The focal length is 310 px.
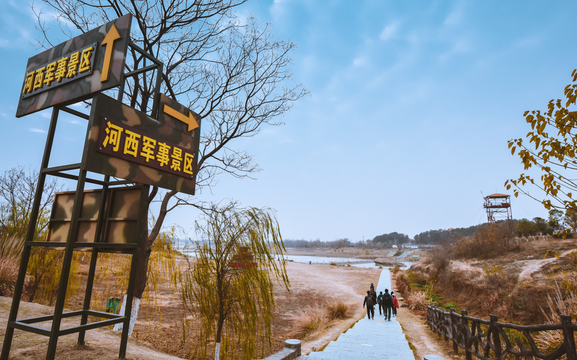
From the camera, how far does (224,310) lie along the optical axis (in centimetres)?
807

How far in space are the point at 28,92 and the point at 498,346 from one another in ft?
31.8

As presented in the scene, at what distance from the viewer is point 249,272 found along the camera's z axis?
8.07m

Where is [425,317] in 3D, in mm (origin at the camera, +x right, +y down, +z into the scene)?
(6465, 6516, 15017)

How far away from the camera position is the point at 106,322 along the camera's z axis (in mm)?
4614

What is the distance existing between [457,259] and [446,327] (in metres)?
18.1

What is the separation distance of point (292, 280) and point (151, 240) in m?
21.0

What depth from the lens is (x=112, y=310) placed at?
9.77 metres

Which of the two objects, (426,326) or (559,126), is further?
(426,326)

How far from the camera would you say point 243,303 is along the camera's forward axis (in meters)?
8.05

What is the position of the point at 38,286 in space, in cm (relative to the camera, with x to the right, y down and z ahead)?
(-938, 399, 1167)

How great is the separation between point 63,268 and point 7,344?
4.78 ft

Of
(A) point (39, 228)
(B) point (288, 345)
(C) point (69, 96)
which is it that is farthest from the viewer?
(A) point (39, 228)

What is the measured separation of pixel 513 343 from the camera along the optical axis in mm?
9408

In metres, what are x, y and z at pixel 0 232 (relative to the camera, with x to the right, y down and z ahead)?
(-12.27, 2.24, 13.17)

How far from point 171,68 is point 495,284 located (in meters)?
16.8

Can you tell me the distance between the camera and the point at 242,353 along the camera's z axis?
9275 mm

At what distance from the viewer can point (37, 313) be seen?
24.7ft

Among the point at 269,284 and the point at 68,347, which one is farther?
the point at 269,284

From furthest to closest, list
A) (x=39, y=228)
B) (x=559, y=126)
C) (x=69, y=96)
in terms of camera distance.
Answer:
1. (x=39, y=228)
2. (x=69, y=96)
3. (x=559, y=126)

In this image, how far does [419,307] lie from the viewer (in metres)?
16.9

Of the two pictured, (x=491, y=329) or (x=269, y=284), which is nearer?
(x=491, y=329)

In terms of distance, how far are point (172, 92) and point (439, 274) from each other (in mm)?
22830
